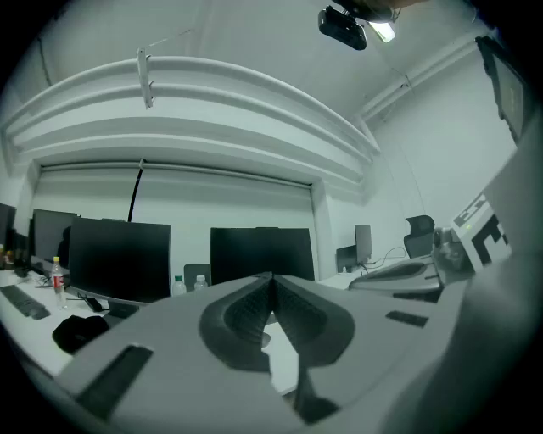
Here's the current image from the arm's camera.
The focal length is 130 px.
Of pixel <186, 263> and pixel <310, 156>, the shallower in depth is pixel <186, 263>.
Of pixel <338, 201> and pixel <327, 266>, the shallower in depth is pixel <327, 266>.
Of pixel <197, 220> and pixel <303, 322>, the shallower in depth is pixel <303, 322>.
